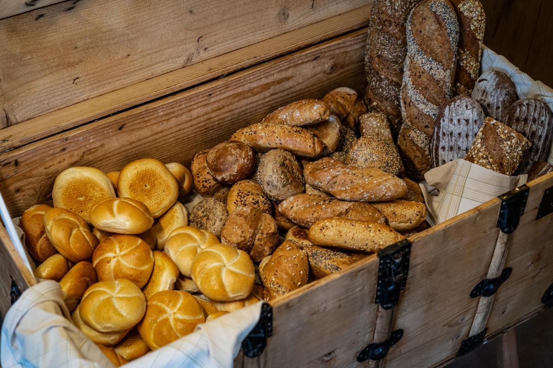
From the image, the width of the round bread roll at (169, 318) is estimated at 0.09 m.
The camera sees the golden bread roll at (353, 234) at a depth of 1.24 m.
Measured across, the black metal corner bracket at (392, 273) comes to 0.04 m.
From one end to the other, the crusty bread loaf at (326, 210) is roughly 0.17 m.
